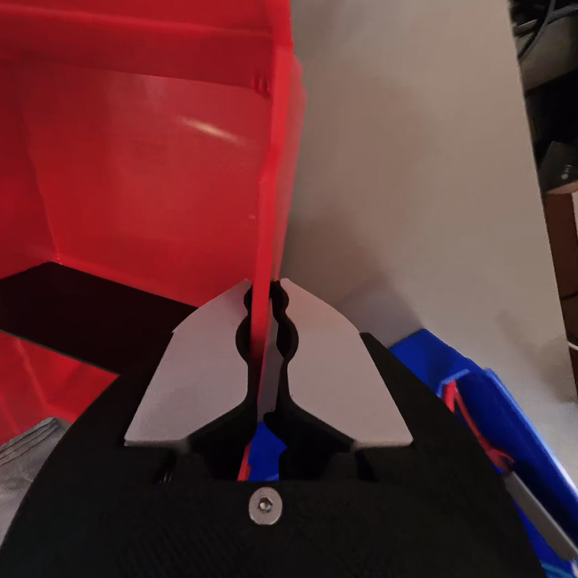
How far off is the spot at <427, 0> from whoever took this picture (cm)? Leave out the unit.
22.9
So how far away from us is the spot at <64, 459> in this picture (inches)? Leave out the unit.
2.2
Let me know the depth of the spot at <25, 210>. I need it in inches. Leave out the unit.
7.4
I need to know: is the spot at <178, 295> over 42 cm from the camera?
no
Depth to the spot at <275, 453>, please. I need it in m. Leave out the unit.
0.269
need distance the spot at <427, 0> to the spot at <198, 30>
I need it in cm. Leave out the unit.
22.2
